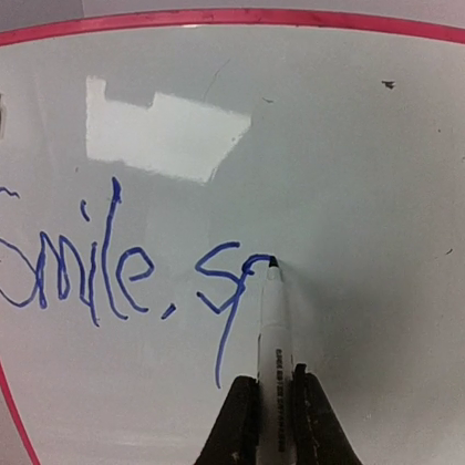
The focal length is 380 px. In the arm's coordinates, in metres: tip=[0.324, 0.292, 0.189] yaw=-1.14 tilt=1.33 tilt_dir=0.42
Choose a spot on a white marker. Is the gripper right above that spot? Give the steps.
White marker: pixel (271, 321)
Where the gripper would land: (281, 391)
Error right in the image ~ -0.003 m
Error up in the image ~ 0.025 m
Image right, in the arm's axes = (cos(yaw), sin(yaw)) = (cos(-1.14), sin(-1.14)) = (0.418, -0.909)
Image up, in the arm's axes = (-sin(yaw), cos(yaw)) = (0.909, 0.418)
Move = error right * image right + error up * image up = -0.003 * (0.418, -0.909) + 0.025 * (0.909, 0.418) = (0.021, 0.013) m
Goal = tip + move = (0.324, 0.292) + (0.021, 0.013) = (0.345, 0.305) m
Length of the move = sqrt(0.021**2 + 0.013**2) = 0.025 m
Lined up (within 0.02 m)? 0.025 >= 0.02, so no
